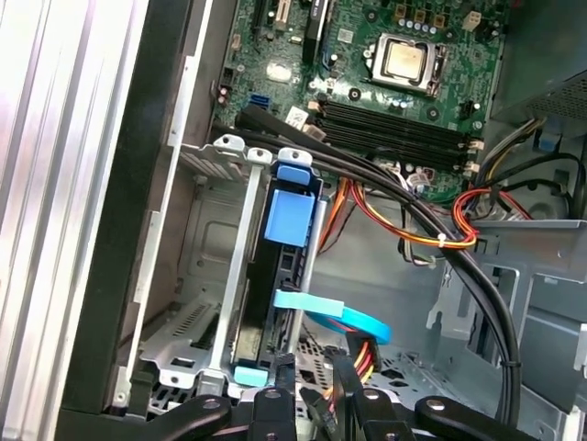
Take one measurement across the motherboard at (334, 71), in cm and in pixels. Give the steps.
Real span ≈ 25.0 cm
Opposite edges: (228, 49), (490, 104)
Span in the image = √((490 - 228)² + (104 - 49)²) = 268 px
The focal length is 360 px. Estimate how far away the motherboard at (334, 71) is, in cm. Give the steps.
Depth = focal length · real span / span in the image = 360 · 25.0 / 268 = 33.6 cm
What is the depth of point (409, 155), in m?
0.33
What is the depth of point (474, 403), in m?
0.27
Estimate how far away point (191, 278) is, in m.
0.34
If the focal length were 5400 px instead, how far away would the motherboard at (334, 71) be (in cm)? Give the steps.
Depth = focal length · real span / span in the image = 5400 · 25.0 / 268 = 503.7 cm
